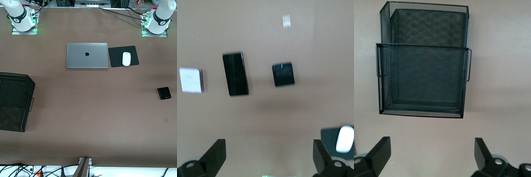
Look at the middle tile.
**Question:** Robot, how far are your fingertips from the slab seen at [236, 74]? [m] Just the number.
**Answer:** 0.409

